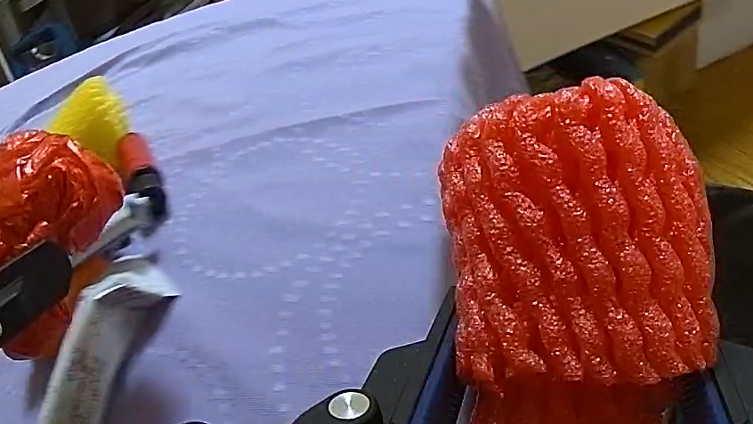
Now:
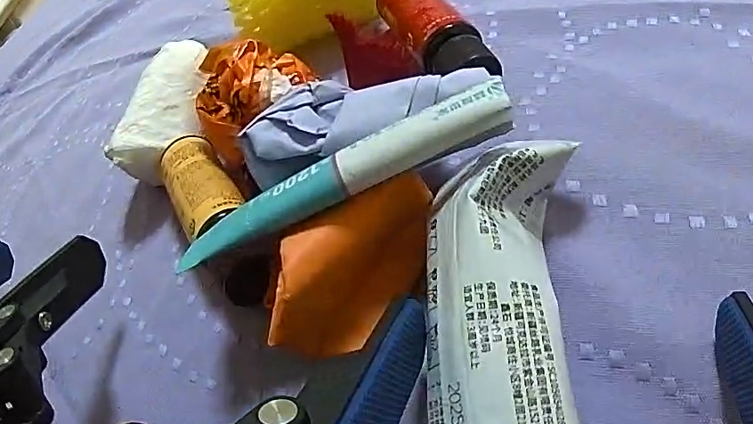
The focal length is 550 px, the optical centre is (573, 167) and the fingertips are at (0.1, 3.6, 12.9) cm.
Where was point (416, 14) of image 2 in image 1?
[126, 164]
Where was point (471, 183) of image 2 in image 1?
[96, 291]
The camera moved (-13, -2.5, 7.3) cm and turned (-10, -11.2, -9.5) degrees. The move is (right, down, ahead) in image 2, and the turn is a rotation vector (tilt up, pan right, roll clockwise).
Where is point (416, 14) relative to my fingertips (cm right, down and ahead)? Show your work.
Same point in image 1: (126, 164)
Lens distortion: too large to triangulate
Depth by eye: about 18.5 cm
Right of the camera: about -5.6 cm
Down from the camera: about -5.4 cm
Offset = (right, down, depth) - fingertips = (-5.6, -5.4, 18.5) - (0.1, 3.6, 12.9) = (-5.7, -9.0, 5.6) cm
Between the fingers? no
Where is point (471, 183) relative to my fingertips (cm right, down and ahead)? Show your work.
Same point in image 1: (96, 291)
Lens distortion: too large to triangulate
Depth by eye: about 12.8 cm
Right of the camera = (x - centre x) * depth / focal length = (471 - 573) * 12.8 / 550 = -2.4 cm
Down from the camera = (y - centre y) * depth / focal length = (183 - 167) * 12.8 / 550 = 0.4 cm
Offset = (right, down, depth) - fingertips = (-2.4, 0.4, 12.8) - (0.1, 3.6, 12.9) = (-2.5, -3.2, -0.1) cm
Between the fingers? no
